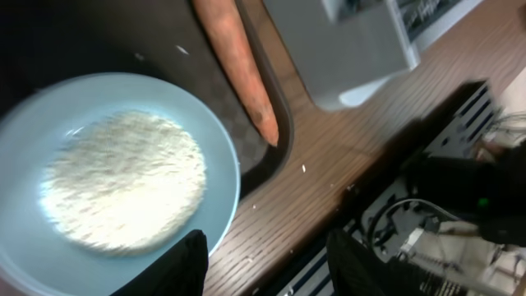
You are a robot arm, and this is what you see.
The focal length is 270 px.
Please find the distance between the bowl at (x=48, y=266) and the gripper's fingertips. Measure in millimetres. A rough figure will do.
The bowl at (x=48, y=266) is 130 millimetres away.
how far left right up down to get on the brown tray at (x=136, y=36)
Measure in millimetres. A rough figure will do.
Approximately 85 millimetres to the left and 62 millimetres up.
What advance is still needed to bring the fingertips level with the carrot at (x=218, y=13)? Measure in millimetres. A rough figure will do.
That'd be 125 millimetres.
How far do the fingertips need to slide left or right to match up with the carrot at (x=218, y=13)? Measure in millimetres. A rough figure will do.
For the carrot at (x=218, y=13): 30 millimetres to the left.
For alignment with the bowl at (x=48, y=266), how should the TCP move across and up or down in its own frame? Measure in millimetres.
The sideways and vertical offset from the gripper's axis to the bowl at (x=48, y=266) is 117 millimetres to the left and 49 millimetres down.
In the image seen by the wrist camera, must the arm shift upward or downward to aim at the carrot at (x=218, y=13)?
It has to go up to point at the carrot at (x=218, y=13).
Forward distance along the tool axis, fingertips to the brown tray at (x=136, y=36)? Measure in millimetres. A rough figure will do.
119 millimetres in the pointing direction.
